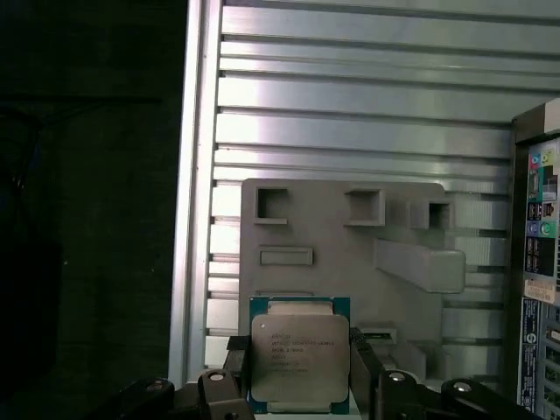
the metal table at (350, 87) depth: 37.9 centimeters.
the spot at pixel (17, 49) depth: 120.0 centimeters.
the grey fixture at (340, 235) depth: 36.8 centimeters.
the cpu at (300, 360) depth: 14.9 centimeters.
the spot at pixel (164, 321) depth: 119.2 centimeters.
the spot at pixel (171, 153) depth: 121.0 centimeters.
